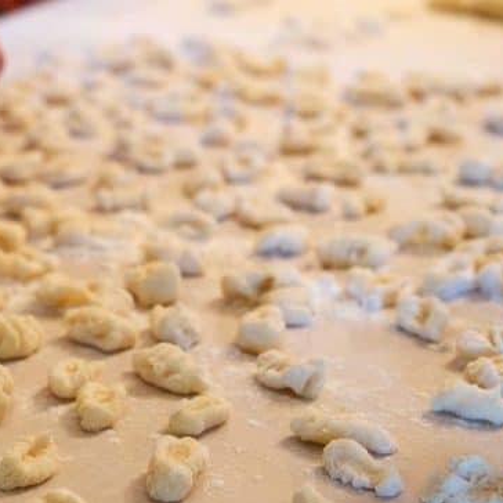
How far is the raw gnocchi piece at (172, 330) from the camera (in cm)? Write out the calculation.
Endpoints: (149, 328), (199, 328)
Physical size ~ 1.9 cm
Size in pixels = 199 - 149 = 50 px
Focal length ~ 1260 px
Depth = focal length * physical size / size in pixels = 1260 * 1.9 / 50 = 47.9 cm
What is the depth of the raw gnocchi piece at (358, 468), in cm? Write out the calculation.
Endpoints: (323, 449), (402, 489)
Physical size ~ 2.8 cm
Size in pixels = sqrt((402 - 323)**2 + (489 - 449)**2) = 89 px
Depth = focal length * physical size / size in pixels = 1260 * 2.8 / 89 = 39.6 cm
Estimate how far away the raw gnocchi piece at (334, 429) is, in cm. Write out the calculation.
Endpoints: (290, 425), (395, 443)
Physical size ~ 3.6 cm
Size in pixels = sqrt((395 - 290)**2 + (443 - 425)**2) = 107 px
Depth = focal length * physical size / size in pixels = 1260 * 3.6 / 107 = 42.4 cm
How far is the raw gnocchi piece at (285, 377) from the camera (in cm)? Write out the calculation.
Endpoints: (255, 365), (325, 381)
Physical size ~ 2.6 cm
Size in pixels = sqrt((325 - 255)**2 + (381 - 365)**2) = 72 px
Depth = focal length * physical size / size in pixels = 1260 * 2.6 / 72 = 45.5 cm
